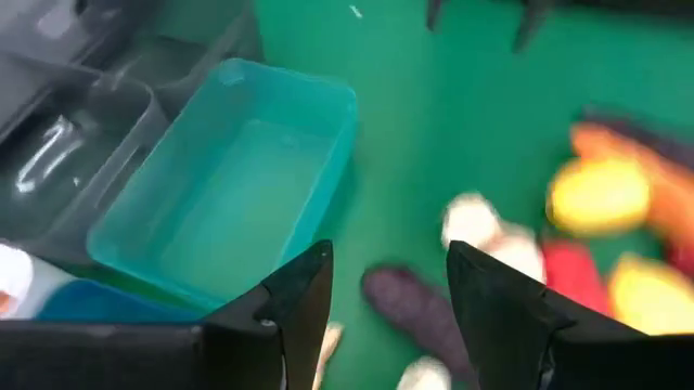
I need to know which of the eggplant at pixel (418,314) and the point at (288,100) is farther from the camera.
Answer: point at (288,100)
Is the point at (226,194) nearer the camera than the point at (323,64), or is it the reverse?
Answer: point at (226,194)
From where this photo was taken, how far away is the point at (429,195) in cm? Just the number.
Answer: 30.0
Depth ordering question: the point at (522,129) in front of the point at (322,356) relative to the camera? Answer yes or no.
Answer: No.
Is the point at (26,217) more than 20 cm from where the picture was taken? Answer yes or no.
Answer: Yes.
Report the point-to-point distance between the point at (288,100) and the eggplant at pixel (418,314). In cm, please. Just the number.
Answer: 20.5
